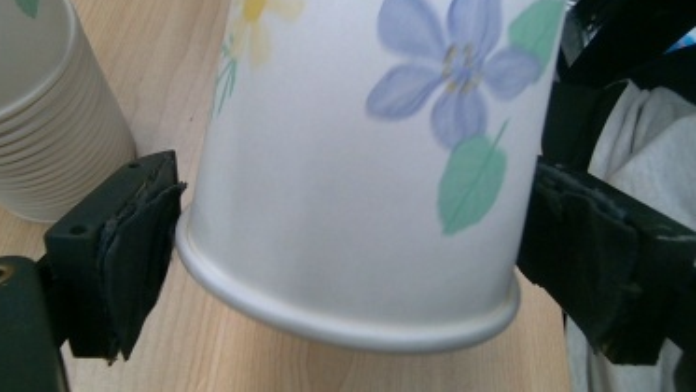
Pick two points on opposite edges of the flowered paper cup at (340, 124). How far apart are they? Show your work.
Real span ≈ 5.2 cm
Opposite edges: (215, 104), (534, 157)
Span in the image = √((534 − 215)² + (157 − 104)²) = 323 px
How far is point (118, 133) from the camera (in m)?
0.194
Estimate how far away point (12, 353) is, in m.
0.048
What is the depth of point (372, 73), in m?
0.054
